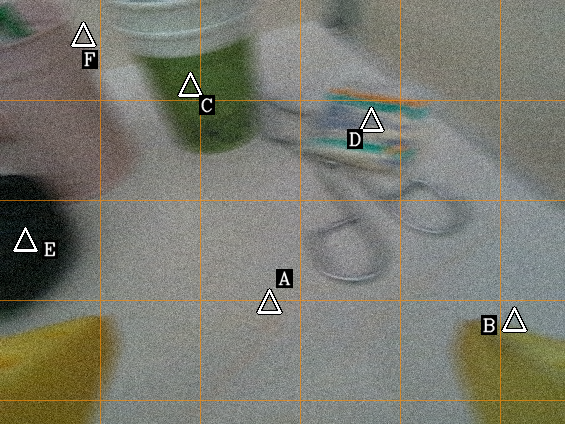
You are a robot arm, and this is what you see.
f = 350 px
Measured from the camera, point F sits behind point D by 13.1 centimeters.
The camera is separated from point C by 22.3 centimeters.
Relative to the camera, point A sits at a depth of 20.1 centimeters.
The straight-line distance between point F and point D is 37.4 centimeters.
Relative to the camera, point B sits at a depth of 18.3 centimeters.
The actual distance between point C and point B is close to 23.3 centimeters.
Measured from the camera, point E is 18.9 centimeters away.
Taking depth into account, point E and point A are 14.0 centimeters apart.
